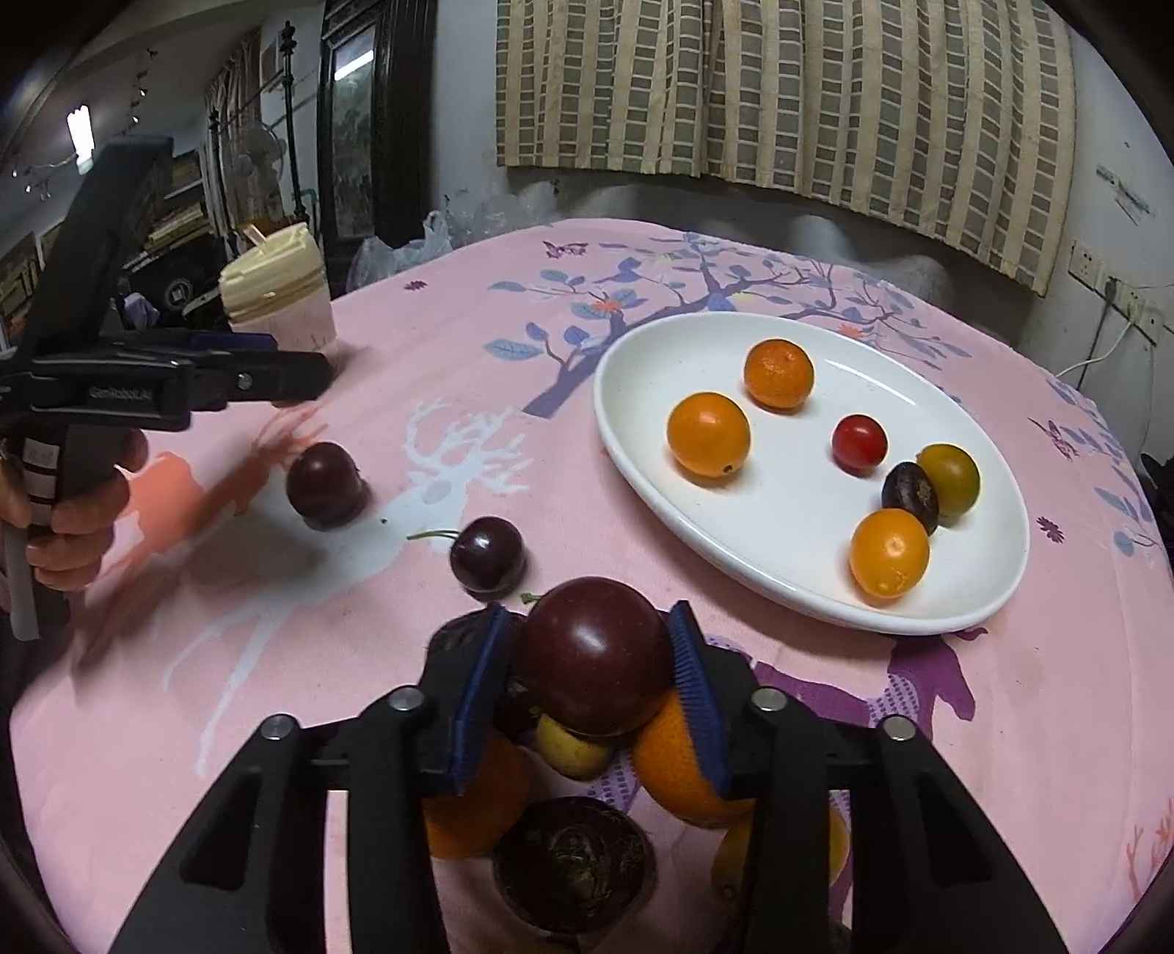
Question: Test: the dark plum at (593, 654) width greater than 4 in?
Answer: No

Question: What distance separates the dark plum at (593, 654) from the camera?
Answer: 0.099 m, roughly.

